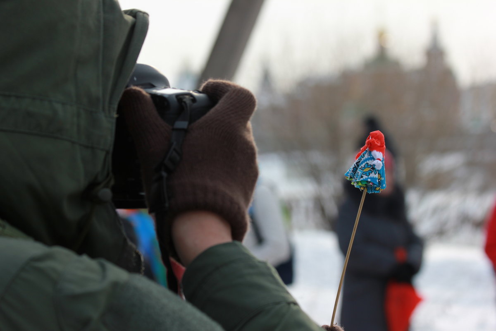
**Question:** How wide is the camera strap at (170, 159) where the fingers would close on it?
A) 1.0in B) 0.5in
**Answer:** B

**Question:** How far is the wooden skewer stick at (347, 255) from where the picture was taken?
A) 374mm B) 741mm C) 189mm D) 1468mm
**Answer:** B

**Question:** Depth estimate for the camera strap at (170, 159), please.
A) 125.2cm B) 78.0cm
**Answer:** B

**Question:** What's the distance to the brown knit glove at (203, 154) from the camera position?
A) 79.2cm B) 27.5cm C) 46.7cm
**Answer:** A

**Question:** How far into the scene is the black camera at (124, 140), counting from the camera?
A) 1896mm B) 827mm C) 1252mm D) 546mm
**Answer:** B

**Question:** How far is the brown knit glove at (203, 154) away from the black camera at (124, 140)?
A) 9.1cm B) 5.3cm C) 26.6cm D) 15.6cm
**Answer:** A

